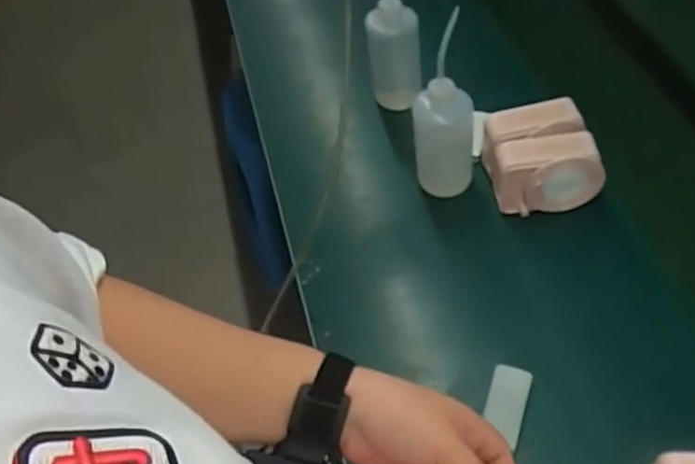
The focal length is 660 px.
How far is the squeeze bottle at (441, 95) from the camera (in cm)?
83.0
